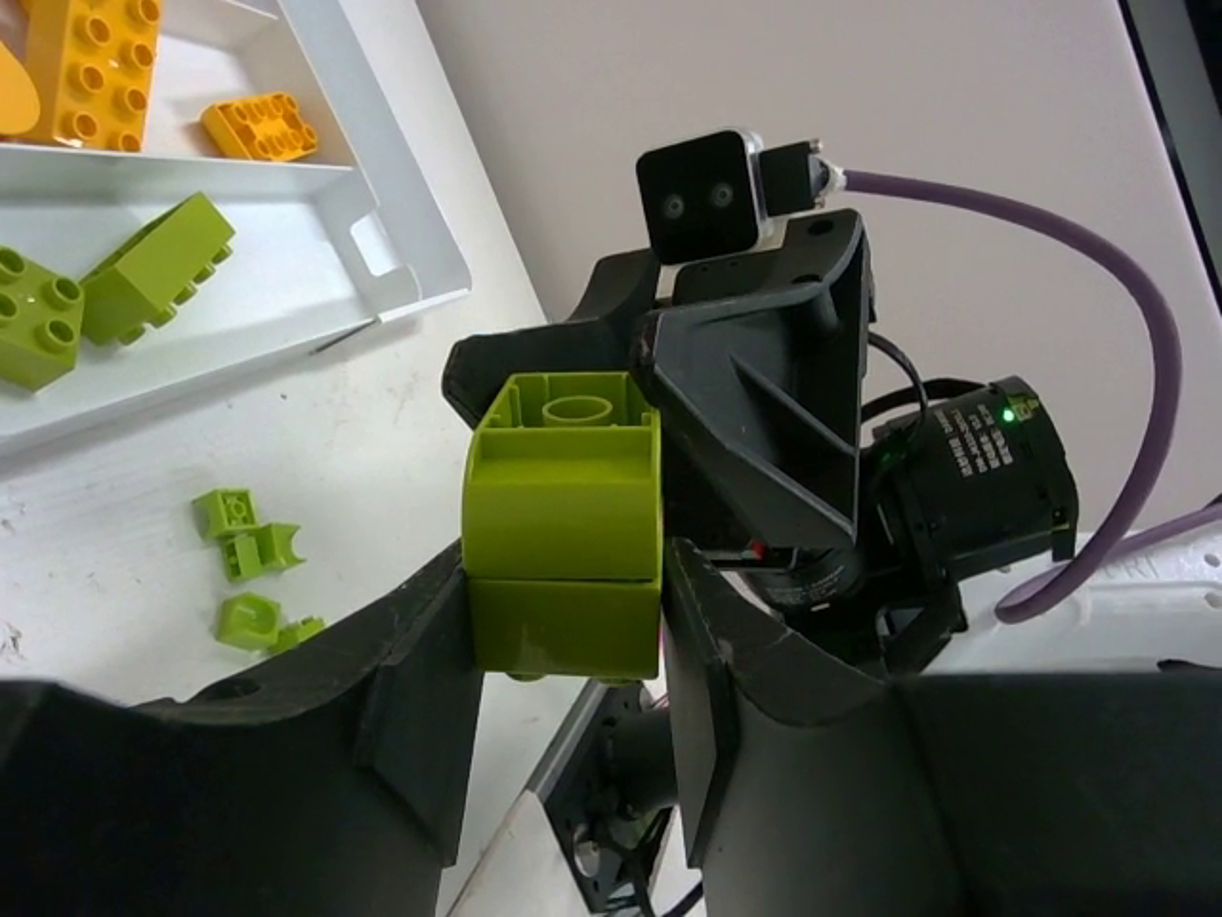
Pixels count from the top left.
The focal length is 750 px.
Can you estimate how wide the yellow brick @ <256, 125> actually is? 1.2 in
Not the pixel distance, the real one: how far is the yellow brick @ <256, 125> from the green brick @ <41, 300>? 6.7 in
